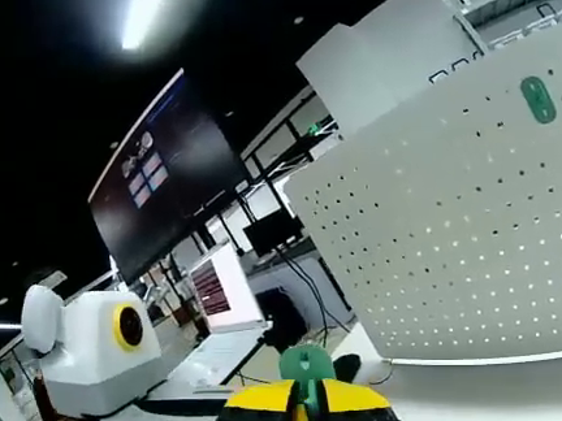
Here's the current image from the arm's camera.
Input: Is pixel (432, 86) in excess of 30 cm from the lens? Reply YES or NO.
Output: NO
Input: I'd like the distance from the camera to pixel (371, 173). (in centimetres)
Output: 32.0 cm
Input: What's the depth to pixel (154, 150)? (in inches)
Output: 25.5 in
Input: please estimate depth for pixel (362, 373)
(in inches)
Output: 17.2 in
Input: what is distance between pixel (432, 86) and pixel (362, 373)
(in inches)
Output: 19.1 in
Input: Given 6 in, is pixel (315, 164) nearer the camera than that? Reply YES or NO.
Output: NO
